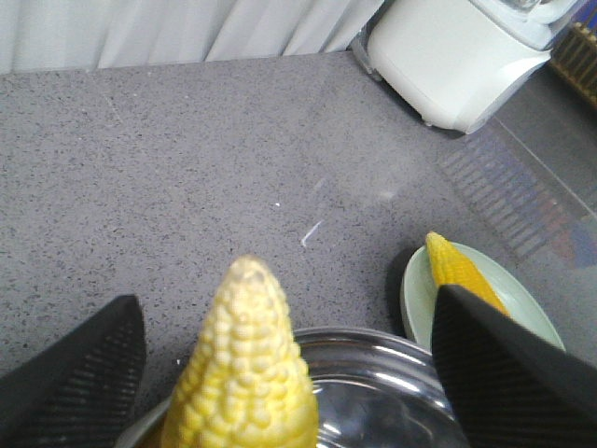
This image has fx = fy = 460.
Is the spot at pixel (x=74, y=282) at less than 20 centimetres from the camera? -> No.
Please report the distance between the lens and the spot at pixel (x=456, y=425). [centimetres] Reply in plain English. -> The spot at pixel (x=456, y=425) is at a depth of 21.9 centimetres.
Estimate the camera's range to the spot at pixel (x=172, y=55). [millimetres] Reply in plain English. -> The distance between the lens and the spot at pixel (x=172, y=55) is 472 millimetres.
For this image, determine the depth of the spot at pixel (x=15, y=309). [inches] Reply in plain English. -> Relative to the camera, the spot at pixel (x=15, y=309) sits at a depth of 10.4 inches.
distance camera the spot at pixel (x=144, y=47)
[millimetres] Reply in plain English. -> The estimated depth of the spot at pixel (x=144, y=47) from the camera is 430 millimetres.
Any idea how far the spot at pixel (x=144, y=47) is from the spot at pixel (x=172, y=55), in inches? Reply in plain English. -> The spot at pixel (x=144, y=47) and the spot at pixel (x=172, y=55) are 1.8 inches apart.
